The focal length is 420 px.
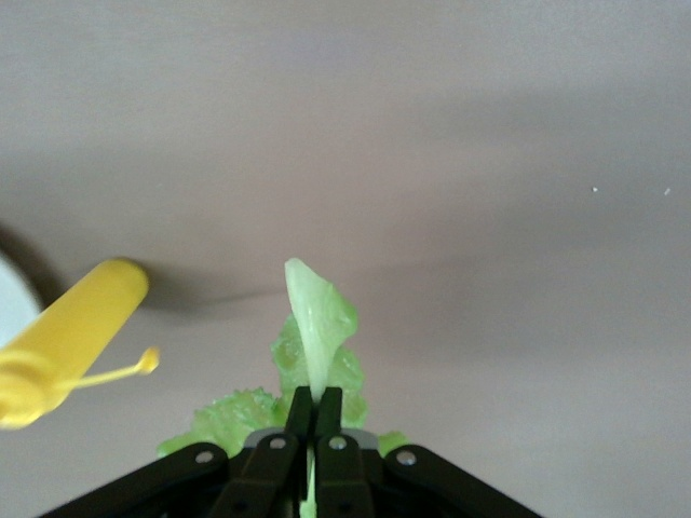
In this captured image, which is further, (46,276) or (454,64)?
(46,276)

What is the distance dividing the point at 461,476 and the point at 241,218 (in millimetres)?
281

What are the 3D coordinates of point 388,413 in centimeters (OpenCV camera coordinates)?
(4.3, 16.3, 44.5)

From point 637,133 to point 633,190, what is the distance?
49 millimetres

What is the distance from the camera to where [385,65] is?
0.301 meters

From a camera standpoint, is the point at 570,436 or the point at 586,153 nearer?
the point at 586,153

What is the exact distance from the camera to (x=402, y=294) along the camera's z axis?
1.255ft

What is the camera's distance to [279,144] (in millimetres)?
320

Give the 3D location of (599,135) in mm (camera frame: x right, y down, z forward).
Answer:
(201, -100, 332)

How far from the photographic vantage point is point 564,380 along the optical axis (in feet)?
1.445

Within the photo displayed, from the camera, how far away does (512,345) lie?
0.417 metres

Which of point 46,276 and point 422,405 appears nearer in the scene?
point 46,276

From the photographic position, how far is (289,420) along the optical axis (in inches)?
5.23

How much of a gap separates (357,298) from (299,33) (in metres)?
0.217

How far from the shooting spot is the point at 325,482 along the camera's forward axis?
0.095 m

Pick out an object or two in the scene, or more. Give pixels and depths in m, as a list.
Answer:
- leaf (314,325): 0.159 m

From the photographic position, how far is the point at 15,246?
0.342 meters

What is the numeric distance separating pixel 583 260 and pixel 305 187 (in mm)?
260
